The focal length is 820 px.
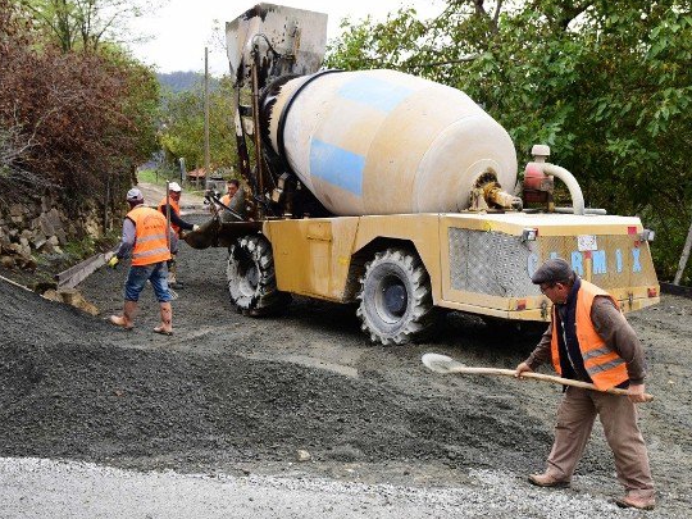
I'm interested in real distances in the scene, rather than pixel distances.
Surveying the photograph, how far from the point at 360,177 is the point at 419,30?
7824 mm

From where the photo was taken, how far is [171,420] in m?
5.54

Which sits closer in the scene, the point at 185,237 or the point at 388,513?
the point at 388,513

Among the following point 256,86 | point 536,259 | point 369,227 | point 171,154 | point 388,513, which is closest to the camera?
point 388,513

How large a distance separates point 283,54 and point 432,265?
421 cm

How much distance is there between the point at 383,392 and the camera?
6172mm

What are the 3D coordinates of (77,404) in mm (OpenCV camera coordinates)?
(-1822, 983, 5632)

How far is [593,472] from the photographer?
508 centimetres

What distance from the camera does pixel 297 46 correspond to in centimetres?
1034

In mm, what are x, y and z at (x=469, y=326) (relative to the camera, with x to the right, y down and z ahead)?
(1360, 733, 9018)

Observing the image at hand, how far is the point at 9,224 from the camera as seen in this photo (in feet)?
42.0

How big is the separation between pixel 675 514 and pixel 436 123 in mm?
4281

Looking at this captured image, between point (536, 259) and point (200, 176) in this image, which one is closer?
point (536, 259)

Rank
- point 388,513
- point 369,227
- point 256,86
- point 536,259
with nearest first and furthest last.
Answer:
point 388,513
point 536,259
point 369,227
point 256,86

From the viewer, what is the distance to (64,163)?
15282 millimetres

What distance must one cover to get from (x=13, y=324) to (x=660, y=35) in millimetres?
8632

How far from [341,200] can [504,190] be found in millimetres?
1667

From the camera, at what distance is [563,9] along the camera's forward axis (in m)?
13.0

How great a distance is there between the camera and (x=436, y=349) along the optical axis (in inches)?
301

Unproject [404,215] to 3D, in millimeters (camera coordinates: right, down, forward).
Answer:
(538, -402, 7565)

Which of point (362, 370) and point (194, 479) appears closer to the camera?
point (194, 479)

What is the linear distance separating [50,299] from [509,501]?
6485mm

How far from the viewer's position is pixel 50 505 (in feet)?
13.3
